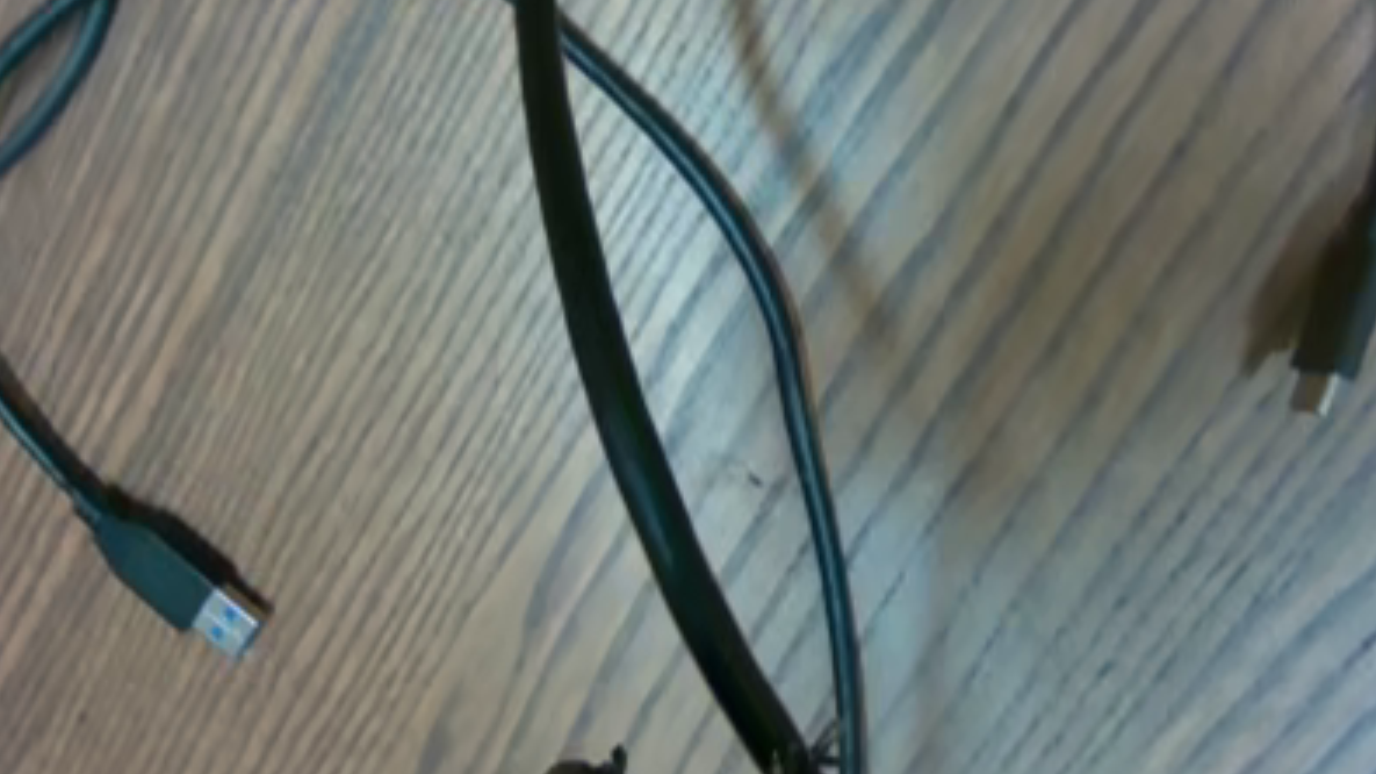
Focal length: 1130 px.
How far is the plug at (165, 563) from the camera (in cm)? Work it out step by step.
Physical size ≈ 4.3 cm
Edge pixels: (104, 508), (252, 641)
Size in pixels = sqrt((252 - 104)^2 + (641 - 508)^2) = 199 px
Depth = focal length * physical size / size in pixels = 1130 * 4.3 / 199 = 24.4 cm
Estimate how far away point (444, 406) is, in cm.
22.9
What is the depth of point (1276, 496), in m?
0.202
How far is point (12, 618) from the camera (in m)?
0.261
